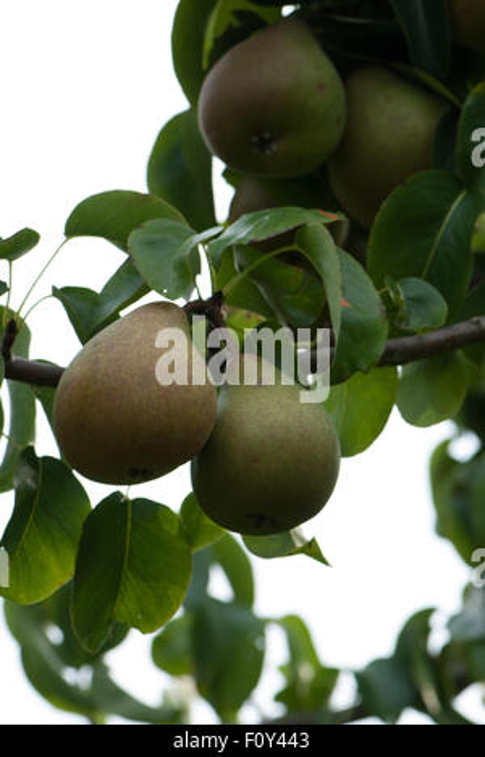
The physical width of the ripe pear at (133, 401) comes out to 0.068 m.
The physical width of the green leaf at (128, 570) comes out to 0.047 m.
Measured from the camera, the closer of the background leaf at (183, 170) and the green leaf at (128, 570) is the green leaf.
The ripe pear at (133, 401) has a depth from the camera of 0.614 m.
The actual distance between the ripe pear at (133, 401) and the background leaf at (183, 170) is close to 0.256 m.
